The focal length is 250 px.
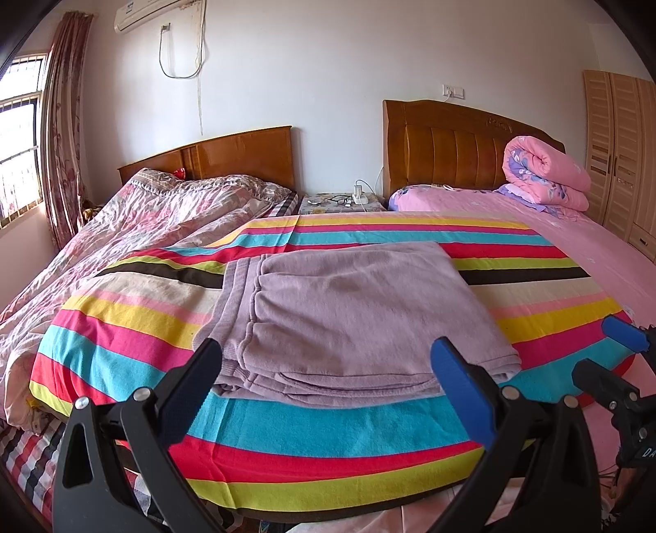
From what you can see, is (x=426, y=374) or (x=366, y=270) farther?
(x=366, y=270)

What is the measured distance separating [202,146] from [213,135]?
0.11 meters

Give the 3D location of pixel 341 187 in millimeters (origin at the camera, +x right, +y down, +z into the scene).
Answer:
(105, -593, 1755)

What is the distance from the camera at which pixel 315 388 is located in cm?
19.9

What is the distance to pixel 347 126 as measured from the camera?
1536 millimetres

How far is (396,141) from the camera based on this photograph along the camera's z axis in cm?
147.4

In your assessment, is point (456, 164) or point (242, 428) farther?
point (456, 164)

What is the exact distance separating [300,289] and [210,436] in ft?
0.63

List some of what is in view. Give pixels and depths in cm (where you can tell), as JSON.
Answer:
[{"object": "striped blanket", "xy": [319, 430], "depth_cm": 20.0}, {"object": "rumpled floral quilt", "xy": [135, 228], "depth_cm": 121.2}, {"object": "nightstand", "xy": [341, 202], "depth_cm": 155.1}, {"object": "rolled pink quilt", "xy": [545, 176]}, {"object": "wardrobe", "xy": [624, 156]}]

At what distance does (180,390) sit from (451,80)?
2.13 m

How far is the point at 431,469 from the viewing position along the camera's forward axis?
0.510 ft

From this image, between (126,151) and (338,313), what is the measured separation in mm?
2371

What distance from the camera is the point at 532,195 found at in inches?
45.93

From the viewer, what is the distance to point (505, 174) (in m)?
1.44

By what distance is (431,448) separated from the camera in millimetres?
172

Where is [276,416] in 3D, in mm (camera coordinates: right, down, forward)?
(-49, 142, 214)

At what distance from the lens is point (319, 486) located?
0.503 ft

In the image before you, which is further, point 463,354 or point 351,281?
point 351,281
